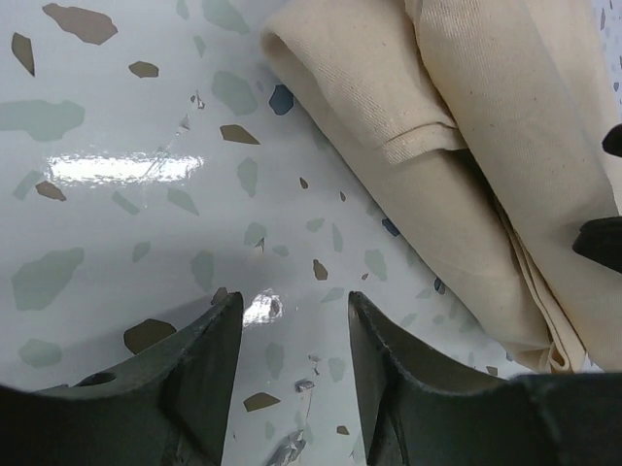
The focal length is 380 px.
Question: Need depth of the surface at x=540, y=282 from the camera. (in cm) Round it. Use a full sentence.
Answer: From the viewpoint of this photo, the surface at x=540, y=282 is 19 cm away.

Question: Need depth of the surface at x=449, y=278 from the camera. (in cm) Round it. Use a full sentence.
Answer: From the viewpoint of this photo, the surface at x=449, y=278 is 21 cm away.

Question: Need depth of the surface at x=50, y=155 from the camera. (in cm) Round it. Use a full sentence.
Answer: From the viewpoint of this photo, the surface at x=50, y=155 is 12 cm away.

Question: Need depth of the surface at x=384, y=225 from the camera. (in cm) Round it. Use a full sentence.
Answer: From the viewpoint of this photo, the surface at x=384, y=225 is 22 cm away.

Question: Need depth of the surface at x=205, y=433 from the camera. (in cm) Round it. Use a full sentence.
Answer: From the viewpoint of this photo, the surface at x=205, y=433 is 9 cm away.

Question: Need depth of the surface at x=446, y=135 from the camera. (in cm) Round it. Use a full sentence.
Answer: From the viewpoint of this photo, the surface at x=446, y=135 is 13 cm away.

